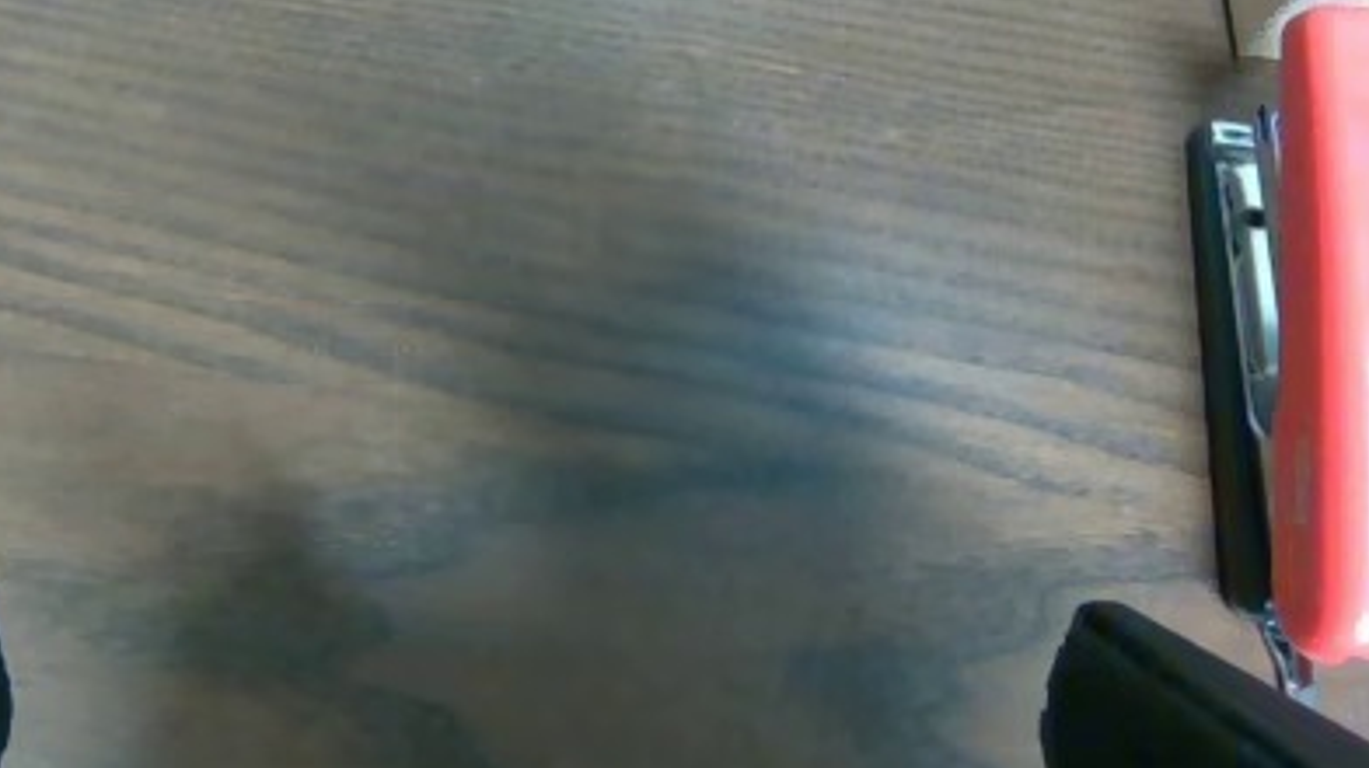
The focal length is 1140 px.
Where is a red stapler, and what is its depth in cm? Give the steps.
Pixel: (1328, 207)
Opposite edges: (1314, 12), (1364, 656)
Apparent size = √((1364 - 1314)² + (656 - 12)²) = 646 px
Actual size ≈ 9.7 cm
Depth = focal length × actual size / apparent size = 1140 × 9.7 / 646 = 17.1 cm
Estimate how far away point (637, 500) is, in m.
0.180
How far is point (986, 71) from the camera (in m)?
0.219
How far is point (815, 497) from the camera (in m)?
0.181
